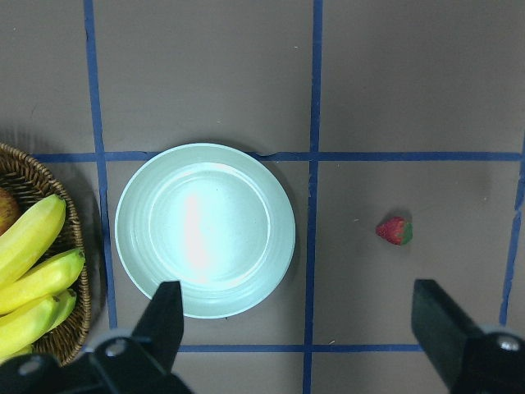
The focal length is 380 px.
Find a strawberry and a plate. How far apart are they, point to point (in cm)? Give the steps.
Strawberry: at (396, 230), depth: about 42.1 cm
Plate: at (205, 221), depth: about 43.3 cm
Difference in the image plane: about 21.2 cm
Depth difference = 43.3 - 42.1 = 1.2 cm
Straight-line distance = sqrt(difference in the image plane^2 + depth difference^2) = sqrt(21.2^2 + 1.2^2) = 21.2 cm
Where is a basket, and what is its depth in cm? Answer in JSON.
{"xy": [25, 176], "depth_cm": 41.7}
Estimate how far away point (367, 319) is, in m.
0.469
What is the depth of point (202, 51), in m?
0.403
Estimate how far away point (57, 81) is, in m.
0.408
